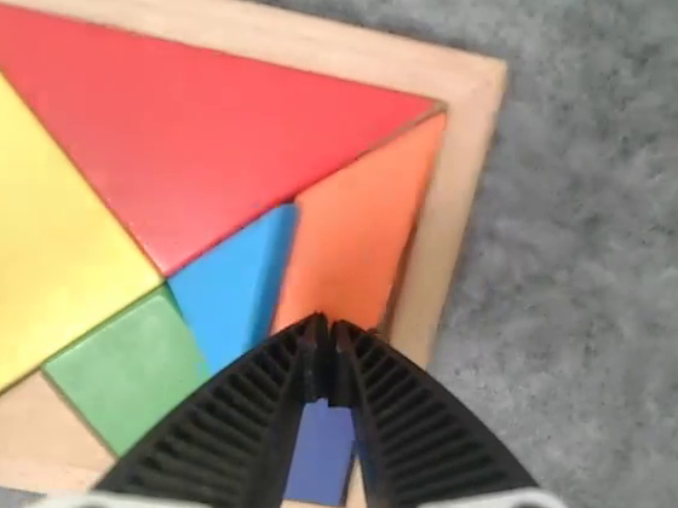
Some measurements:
Q: I want to know how far the light blue triangle at <230, 295> is from the camera.
A: roughly 12.0 centimeters
Q: What distance separates the spot at pixel <53, 219> from the camera?
A: roughly 12.1 centimeters
Q: What's the depth to the spot at pixel <361, 429>?
A: roughly 9.8 centimeters
Q: Please determine how far apart the spot at pixel <361, 429> and the spot at pixel <625, 162> are.
A: roughly 8.3 centimeters
Q: Tell me the distance from the viewpoint to the spot at pixel <340, 236>.
A: roughly 11.9 centimeters
Q: how far away is the spot at pixel <252, 241> from the camera in this shot
A: roughly 11.7 centimeters
